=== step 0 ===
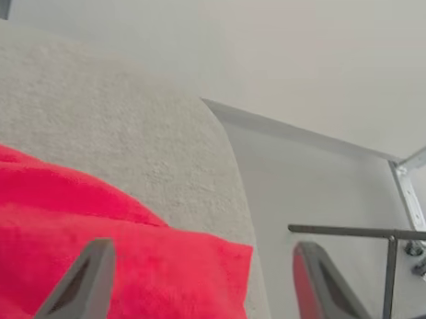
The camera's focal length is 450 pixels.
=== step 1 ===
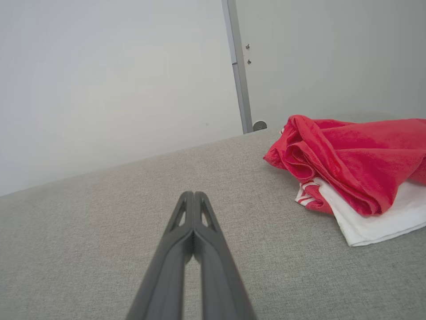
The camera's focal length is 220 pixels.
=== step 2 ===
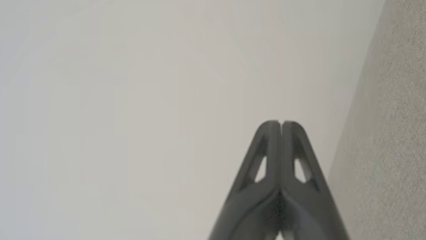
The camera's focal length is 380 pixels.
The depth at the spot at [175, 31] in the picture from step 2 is 22.3 inches.
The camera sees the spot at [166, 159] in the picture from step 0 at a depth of 13.5 inches.
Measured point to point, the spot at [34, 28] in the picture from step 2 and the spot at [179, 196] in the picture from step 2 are 13.9 inches apart.
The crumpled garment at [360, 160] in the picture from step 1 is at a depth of 9.5 inches.
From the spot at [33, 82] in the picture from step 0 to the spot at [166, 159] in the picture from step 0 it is 4.3 inches.
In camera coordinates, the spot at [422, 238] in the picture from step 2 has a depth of 9.3 inches.
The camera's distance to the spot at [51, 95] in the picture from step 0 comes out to 12.4 inches.
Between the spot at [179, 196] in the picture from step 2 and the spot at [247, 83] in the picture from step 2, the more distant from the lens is the spot at [179, 196] in the picture from step 2.
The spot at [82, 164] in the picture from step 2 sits 26.5 inches from the camera.
